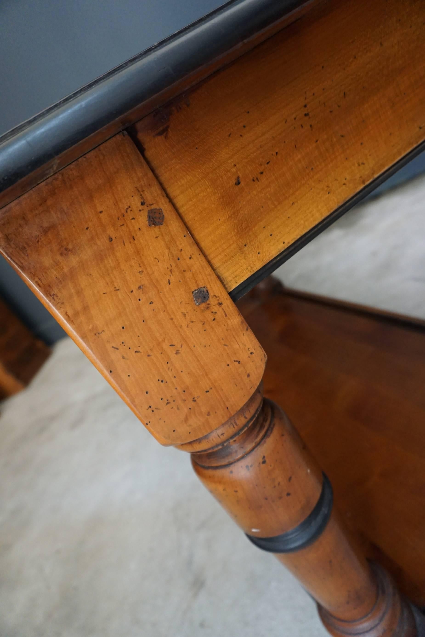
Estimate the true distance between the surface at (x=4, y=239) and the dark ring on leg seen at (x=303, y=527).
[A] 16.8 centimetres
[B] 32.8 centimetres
[B]
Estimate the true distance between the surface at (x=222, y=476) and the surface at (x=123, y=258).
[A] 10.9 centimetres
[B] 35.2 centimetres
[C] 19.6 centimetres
[C]
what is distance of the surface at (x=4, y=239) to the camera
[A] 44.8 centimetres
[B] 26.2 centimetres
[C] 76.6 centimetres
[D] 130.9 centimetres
[B]
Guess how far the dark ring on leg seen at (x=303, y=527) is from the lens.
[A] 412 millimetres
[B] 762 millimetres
[A]
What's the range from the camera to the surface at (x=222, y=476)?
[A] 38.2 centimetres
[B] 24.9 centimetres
[A]
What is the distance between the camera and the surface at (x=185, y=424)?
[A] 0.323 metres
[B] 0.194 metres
[A]
